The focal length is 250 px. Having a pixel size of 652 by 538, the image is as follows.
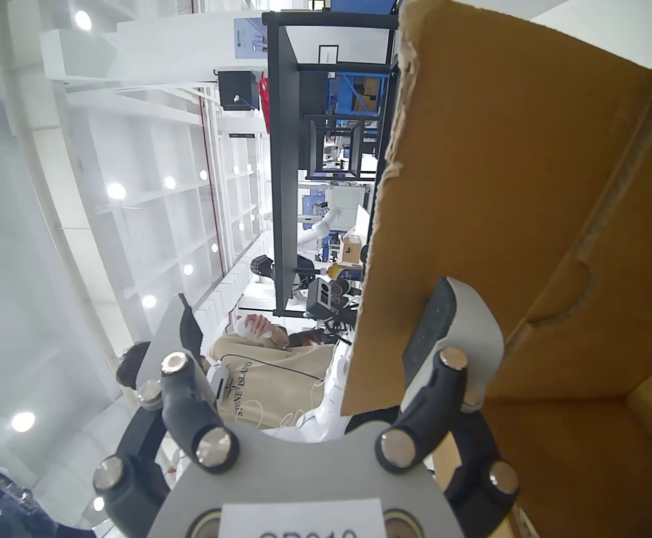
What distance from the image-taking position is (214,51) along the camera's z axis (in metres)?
2.965

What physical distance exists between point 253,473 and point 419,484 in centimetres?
3.9

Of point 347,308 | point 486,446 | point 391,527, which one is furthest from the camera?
point 347,308

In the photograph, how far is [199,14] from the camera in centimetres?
273.4

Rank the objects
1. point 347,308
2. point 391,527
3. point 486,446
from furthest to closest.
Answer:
point 347,308 > point 486,446 > point 391,527

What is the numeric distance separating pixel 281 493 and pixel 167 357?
0.175ft

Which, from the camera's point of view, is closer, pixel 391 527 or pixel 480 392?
pixel 391 527

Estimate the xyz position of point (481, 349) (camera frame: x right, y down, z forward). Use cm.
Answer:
(5.2, 2.3, 7.6)

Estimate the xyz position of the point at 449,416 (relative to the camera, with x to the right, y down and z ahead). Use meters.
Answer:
(0.034, 0.037, 0.063)

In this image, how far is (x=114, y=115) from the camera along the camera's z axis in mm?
3614

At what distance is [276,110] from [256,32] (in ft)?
11.110

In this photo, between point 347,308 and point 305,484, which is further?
point 347,308

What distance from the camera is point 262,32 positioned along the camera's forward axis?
8.993 ft

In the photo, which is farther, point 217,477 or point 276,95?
point 276,95

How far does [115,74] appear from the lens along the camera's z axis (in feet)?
10.422

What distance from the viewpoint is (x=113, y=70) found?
3.147 meters

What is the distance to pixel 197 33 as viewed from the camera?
9.395 feet

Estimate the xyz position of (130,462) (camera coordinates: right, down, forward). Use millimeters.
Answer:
(-50, 51, 65)

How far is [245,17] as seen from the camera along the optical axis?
105.23 inches

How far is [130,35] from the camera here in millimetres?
2915

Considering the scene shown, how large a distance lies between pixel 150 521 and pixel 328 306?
37.2cm

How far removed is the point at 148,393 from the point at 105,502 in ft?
0.092
